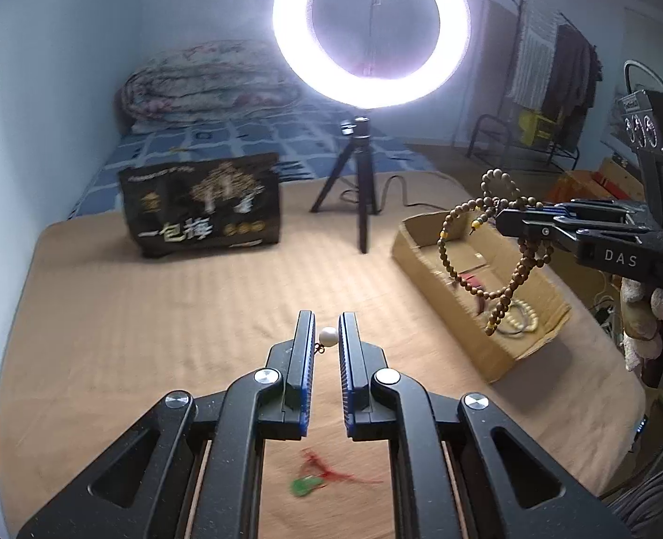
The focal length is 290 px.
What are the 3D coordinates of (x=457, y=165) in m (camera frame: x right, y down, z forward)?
(0.865, -0.692, 1.744)

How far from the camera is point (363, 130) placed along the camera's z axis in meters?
0.382

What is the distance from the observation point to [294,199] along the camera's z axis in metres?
0.544

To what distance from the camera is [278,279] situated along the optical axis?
0.391 meters

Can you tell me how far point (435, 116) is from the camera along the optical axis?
6.012 feet

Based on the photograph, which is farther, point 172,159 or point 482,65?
point 482,65

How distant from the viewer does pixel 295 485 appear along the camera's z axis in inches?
8.14

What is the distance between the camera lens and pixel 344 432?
0.821 ft

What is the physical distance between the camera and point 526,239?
16.7cm

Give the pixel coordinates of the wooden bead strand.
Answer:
(523, 268)

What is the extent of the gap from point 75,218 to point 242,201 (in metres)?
0.392

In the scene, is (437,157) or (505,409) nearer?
(505,409)

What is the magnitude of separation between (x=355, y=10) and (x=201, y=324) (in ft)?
1.444

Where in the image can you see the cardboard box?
(422, 243)

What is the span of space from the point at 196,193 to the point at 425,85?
0.355 meters

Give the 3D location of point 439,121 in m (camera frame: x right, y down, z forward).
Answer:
(0.828, -1.096, 1.875)

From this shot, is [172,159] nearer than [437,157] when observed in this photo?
Yes

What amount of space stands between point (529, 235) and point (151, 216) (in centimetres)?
43.2

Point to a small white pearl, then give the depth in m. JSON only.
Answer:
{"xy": [328, 336], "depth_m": 0.121}

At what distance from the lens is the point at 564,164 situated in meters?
2.278
